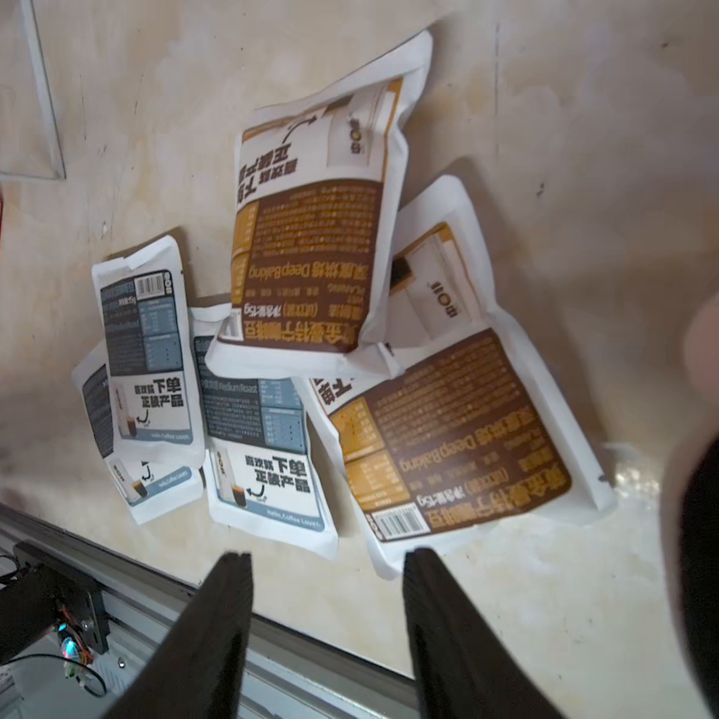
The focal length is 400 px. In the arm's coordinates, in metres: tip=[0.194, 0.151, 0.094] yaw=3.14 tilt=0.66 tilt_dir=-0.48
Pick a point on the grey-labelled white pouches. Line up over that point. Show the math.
Grey-labelled white pouches: pixel (147, 335)
Going straight down, the gripper lands at: (424, 476)
Gap right in the image ≈ -0.175 m
Gap up in the image ≈ 0.033 m
Image right, in the arm's axes = (cos(yaw), sin(yaw)) = (cos(3.14), sin(3.14)) = (-1.000, 0.002)
Image up, in the arm's axes = (-sin(yaw), cos(yaw)) = (-0.002, -1.000)
Move = gap right * image right + gap up * image up = -0.175 * (-1.000, 0.002) + 0.033 * (-0.002, -1.000) = (0.175, -0.033) m
Goal = tip + move = (0.194, 0.151) + (0.175, -0.033) = (0.369, 0.118) m
Length of the move = sqrt(0.175^2 + (-0.033)^2) = 0.178 m
Lined up before the move (within 0.02 m)? 0.178 >= 0.02, so no
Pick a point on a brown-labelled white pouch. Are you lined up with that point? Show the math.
Brown-labelled white pouch: pixel (459, 436)
Going straight down, the gripper lands at: (424, 476)
Gap right in the image ≈ 0.011 m
Gap up in the image ≈ 0.016 m
Image right, in the arm's axes = (cos(yaw), sin(yaw)) = (cos(3.14), sin(3.14)) = (-1.000, 0.002)
Image up, in the arm's axes = (-sin(yaw), cos(yaw)) = (-0.002, -1.000)
Move = gap right * image right + gap up * image up = 0.011 * (-1.000, 0.002) + 0.016 * (-0.002, -1.000) = (-0.011, -0.016) m
Goal = tip + move = (0.194, 0.151) + (-0.011, -0.016) = (0.183, 0.135) m
Length of the move = sqrt((-0.011)^2 + (-0.016)^2) = 0.019 m
Lined up (within 0.02 m)? 0.019 < 0.02, so yes
